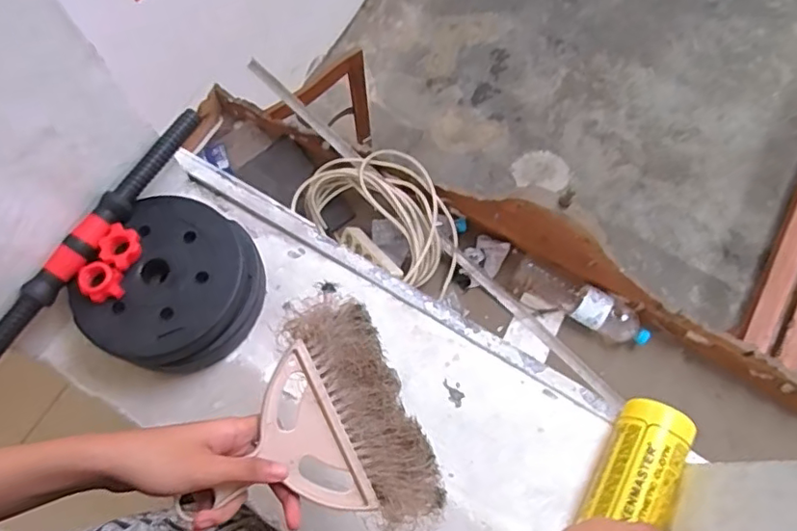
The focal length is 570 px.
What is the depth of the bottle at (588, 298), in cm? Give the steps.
Edge pixels: (511, 275), (650, 335)
Actual size ≈ 34.5 cm
Apparent size = sqrt((650 - 511)^2 + (335 - 275)^2) = 151 px
Distance from the camera = focal length * actual size / apparent size = 570 * 34.5 / 151 = 130.2 cm
